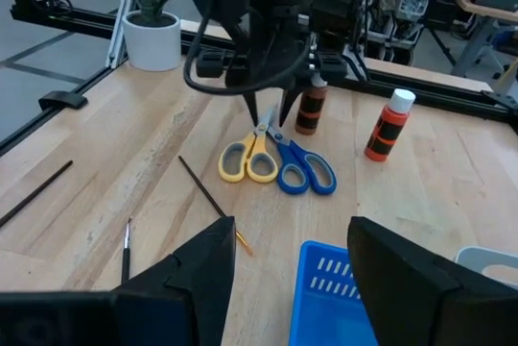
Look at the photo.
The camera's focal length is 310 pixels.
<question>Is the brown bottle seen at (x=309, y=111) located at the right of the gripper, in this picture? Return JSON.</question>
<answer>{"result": true}</answer>
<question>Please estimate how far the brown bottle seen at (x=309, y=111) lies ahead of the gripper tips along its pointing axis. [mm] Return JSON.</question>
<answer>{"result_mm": 340}</answer>
